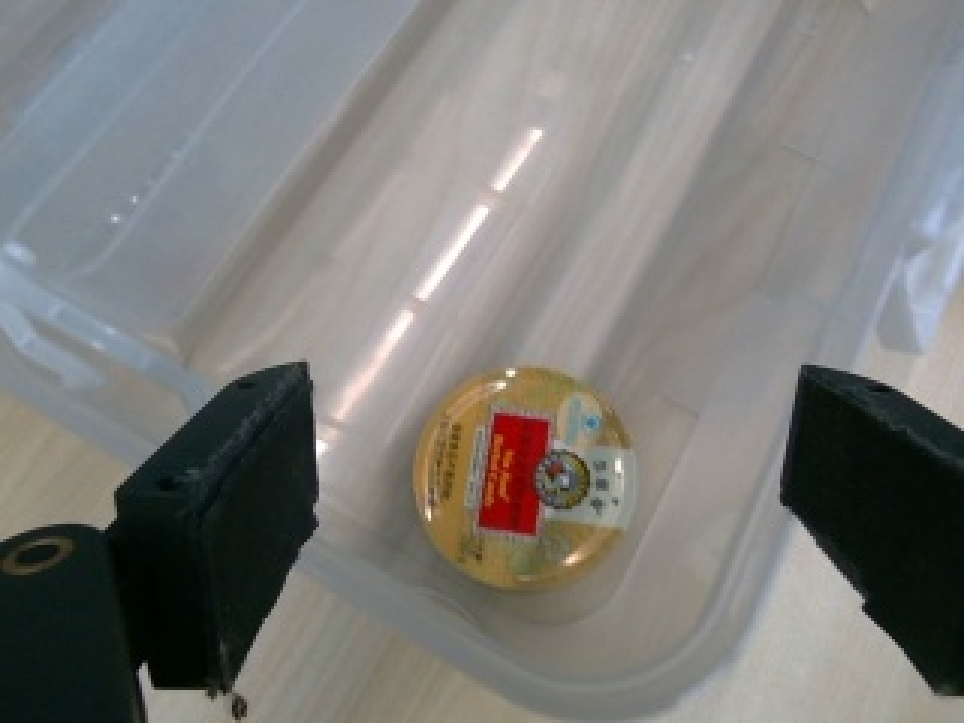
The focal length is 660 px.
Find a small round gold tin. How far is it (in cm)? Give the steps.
Location: (528, 471)
Edges: (414, 478), (634, 478)
Size in the image = 634 - 414 = 220 px
Physical size ≈ 6.8 cm
Depth = focal length * physical size / size in the image = 660 * 6.8 / 220 = 20.4 cm
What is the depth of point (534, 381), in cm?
21.0
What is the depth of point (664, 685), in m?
0.210
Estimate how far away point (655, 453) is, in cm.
23.3
